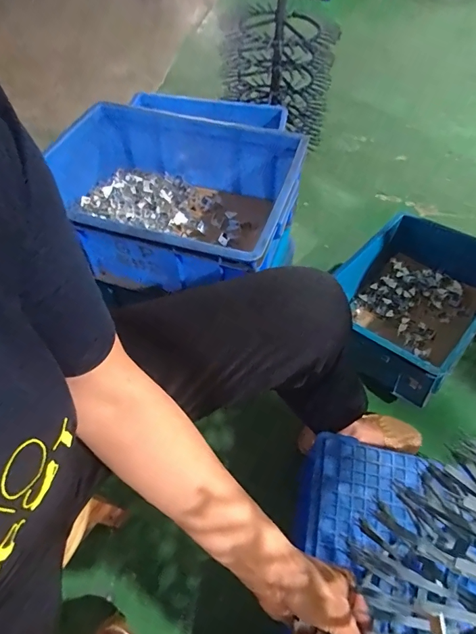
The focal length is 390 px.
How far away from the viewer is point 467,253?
3.007 feet

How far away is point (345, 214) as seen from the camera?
1.243m

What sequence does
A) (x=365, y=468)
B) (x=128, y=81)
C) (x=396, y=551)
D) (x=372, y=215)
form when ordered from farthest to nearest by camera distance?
(x=128, y=81) → (x=372, y=215) → (x=365, y=468) → (x=396, y=551)

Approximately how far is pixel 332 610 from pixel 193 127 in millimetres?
750

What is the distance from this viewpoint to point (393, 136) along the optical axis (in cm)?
155.6

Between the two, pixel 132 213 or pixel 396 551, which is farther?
pixel 132 213

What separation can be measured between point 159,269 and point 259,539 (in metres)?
0.409

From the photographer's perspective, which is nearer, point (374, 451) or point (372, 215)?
point (374, 451)

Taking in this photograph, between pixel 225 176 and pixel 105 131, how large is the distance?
0.245m

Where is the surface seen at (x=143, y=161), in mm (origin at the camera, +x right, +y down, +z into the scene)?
(-197, -325, 826)

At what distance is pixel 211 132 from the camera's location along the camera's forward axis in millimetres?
732

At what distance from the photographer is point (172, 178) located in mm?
799

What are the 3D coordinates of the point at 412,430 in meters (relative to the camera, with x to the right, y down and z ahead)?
(0.340, 0.221, 0.771)

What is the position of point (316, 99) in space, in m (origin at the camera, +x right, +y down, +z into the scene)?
(0.242, -0.670, 1.214)

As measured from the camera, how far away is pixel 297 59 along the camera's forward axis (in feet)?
3.693

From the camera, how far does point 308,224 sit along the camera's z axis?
1317mm

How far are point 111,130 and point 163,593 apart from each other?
2.767ft

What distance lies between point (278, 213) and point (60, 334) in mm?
380

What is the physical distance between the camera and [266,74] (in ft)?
3.836

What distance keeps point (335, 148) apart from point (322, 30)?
45.4 cm

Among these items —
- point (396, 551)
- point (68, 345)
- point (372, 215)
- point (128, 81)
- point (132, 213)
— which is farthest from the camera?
point (128, 81)

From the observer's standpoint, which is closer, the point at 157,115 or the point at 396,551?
the point at 396,551

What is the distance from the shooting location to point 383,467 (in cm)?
61.7
